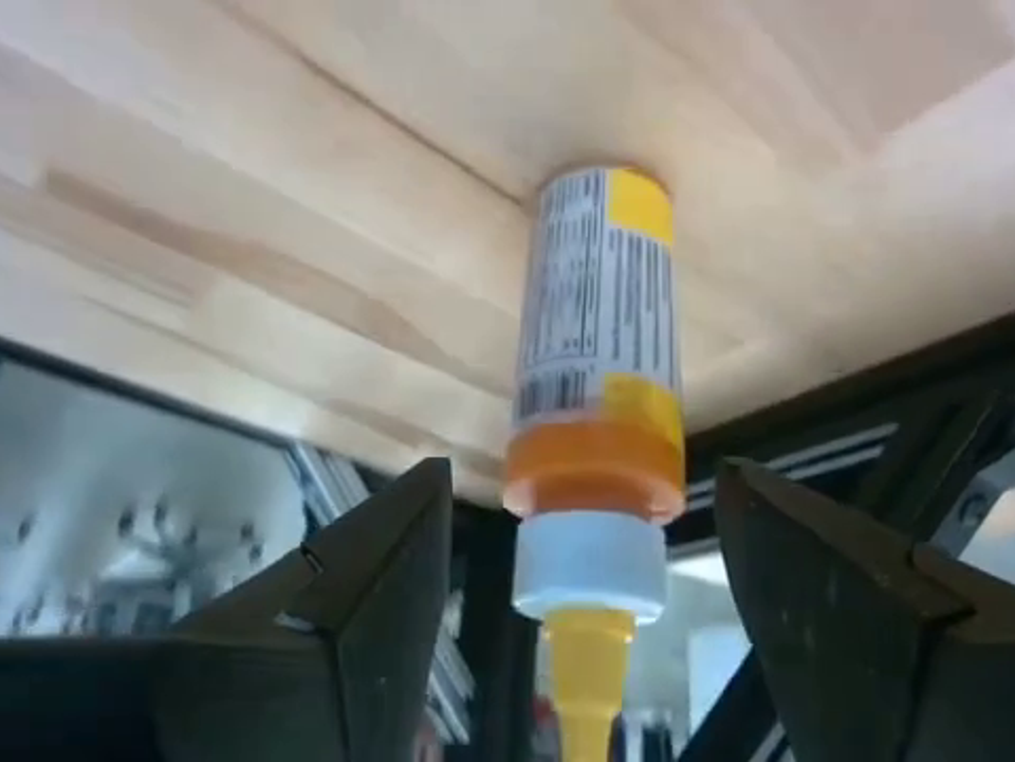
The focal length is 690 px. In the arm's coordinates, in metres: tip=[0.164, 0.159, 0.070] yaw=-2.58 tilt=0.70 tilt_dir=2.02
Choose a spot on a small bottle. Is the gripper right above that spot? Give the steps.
Small bottle: at (595, 445)
Spot straight below the gripper: (621, 140)
Offset right in the picture ~ -0.001 m
Offset up in the picture ~ -0.008 m
Picture right, in the arm's axes = (cos(yaw), sin(yaw)) = (cos(-2.58), sin(-2.58)) = (-0.846, -0.533)
Picture up, in the arm's axes = (-sin(yaw), cos(yaw)) = (0.533, -0.846)
Move = offset right * picture right + offset up * picture up = -0.001 * (-0.846, -0.533) + (-0.008) * (0.533, -0.846) = (-0.003, 0.007) m
Goal = tip + move = (0.164, 0.159) + (-0.003, 0.007) = (0.161, 0.166) m
Distance to move = sqrt((-0.003)**2 + 0.007**2) = 0.008 m
Lined up (within 0.02 m)? 0.008 < 0.02, so yes
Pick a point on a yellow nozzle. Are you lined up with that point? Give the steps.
Yellow nozzle: at (591, 633)
Spot straight below the gripper: (621, 140)
Offset right in the picture ~ 0.001 m
Offset up in the picture ~ -0.016 m
Picture right, in the arm's axes = (cos(yaw), sin(yaw)) = (cos(-2.58), sin(-2.58)) = (-0.846, -0.533)
Picture up, in the arm's axes = (-sin(yaw), cos(yaw)) = (0.533, -0.846)
Move = offset right * picture right + offset up * picture up = 0.001 * (-0.846, -0.533) + (-0.016) * (0.533, -0.846) = (-0.009, 0.013) m
Goal = tip + move = (0.164, 0.159) + (-0.009, 0.013) = (0.155, 0.172) m
Distance to move = sqrt((-0.009)**2 + 0.013**2) = 0.016 m
Lined up (within 0.02 m)? 0.016 < 0.02, so yes
